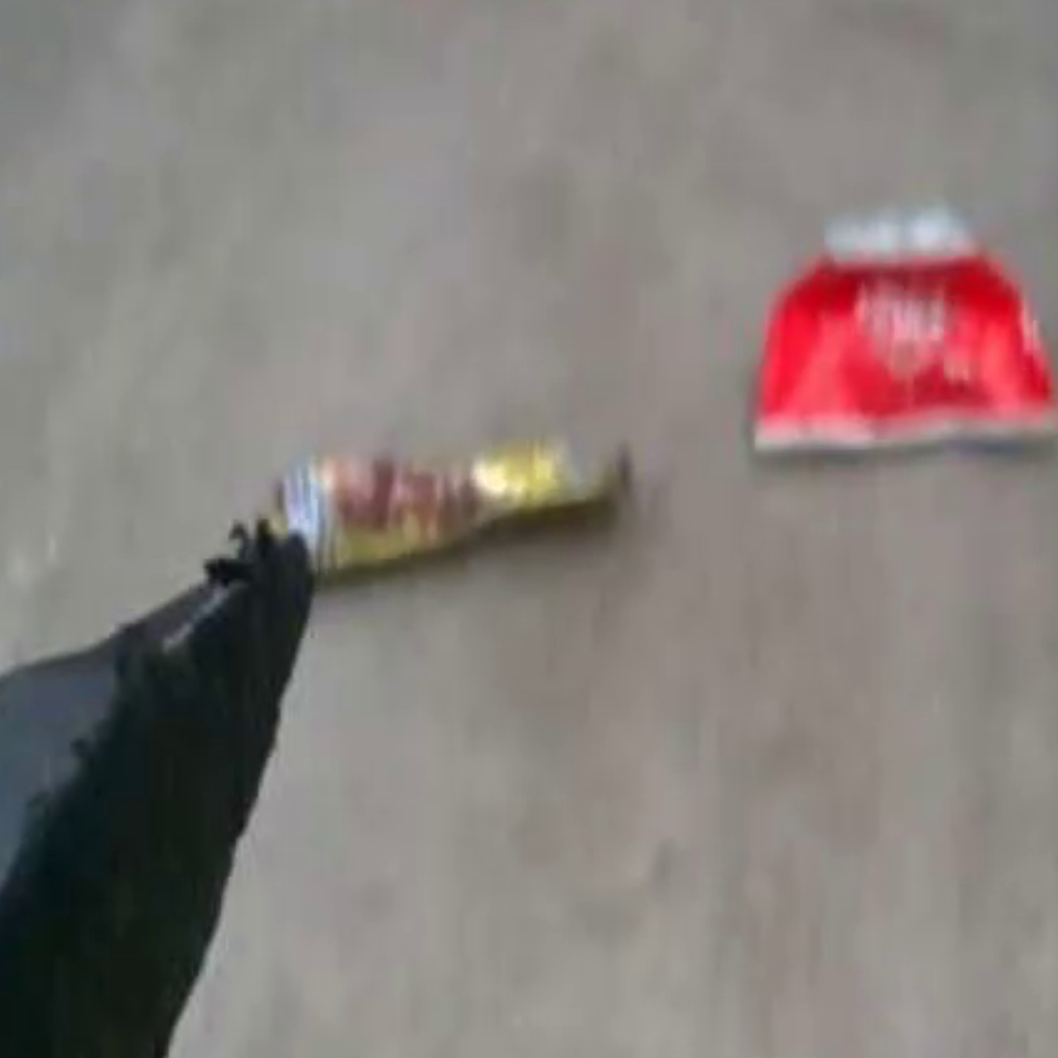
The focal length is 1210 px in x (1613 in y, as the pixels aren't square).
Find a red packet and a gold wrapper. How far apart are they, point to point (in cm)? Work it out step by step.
Red packet: at (900, 346), depth ≈ 64.7 cm
Gold wrapper: at (371, 512), depth ≈ 61.7 cm
Difference in the image plane ≈ 28.3 cm
Depth difference = 64.7 − 61.7 = 3.0 cm
Straight-line distance = √(difference in the image plane² + depth difference²) = √(28.3² + 3.0²) = 28.5 cm
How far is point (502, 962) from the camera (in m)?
0.484
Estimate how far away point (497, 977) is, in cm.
48.1
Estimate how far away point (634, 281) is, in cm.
75.2
